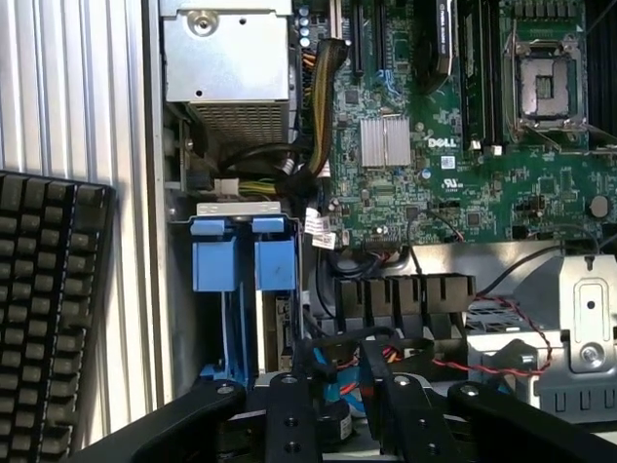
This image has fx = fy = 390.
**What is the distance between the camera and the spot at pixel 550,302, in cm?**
~28.7 cm

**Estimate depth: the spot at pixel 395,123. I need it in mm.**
~341 mm

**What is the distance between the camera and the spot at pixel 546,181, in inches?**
~14.2 in

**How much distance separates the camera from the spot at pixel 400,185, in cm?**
~35.2 cm

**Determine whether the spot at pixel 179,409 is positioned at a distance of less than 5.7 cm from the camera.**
no

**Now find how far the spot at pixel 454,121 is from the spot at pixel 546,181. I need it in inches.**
~4.2 in

